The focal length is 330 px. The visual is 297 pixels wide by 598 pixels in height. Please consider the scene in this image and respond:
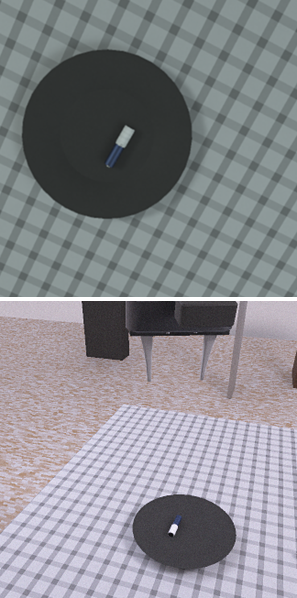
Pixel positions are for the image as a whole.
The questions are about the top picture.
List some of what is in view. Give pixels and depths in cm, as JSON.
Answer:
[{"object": "battery", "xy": [119, 147], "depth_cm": 32.8}, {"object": "plate", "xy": [91, 126], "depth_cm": 33.3}]

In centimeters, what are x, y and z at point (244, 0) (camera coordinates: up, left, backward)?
(14.2, -9.0, -33.4)

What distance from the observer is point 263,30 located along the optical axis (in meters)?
0.341

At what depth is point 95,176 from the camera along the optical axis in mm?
341

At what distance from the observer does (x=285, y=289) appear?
38.6cm

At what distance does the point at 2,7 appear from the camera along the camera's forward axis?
311 mm

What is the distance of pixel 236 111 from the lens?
350mm

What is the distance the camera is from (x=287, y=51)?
0.346 m

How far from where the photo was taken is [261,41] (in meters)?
0.342

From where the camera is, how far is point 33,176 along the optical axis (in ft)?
1.110

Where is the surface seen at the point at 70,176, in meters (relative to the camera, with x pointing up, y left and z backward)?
(-0.029, 0.081, -0.334)
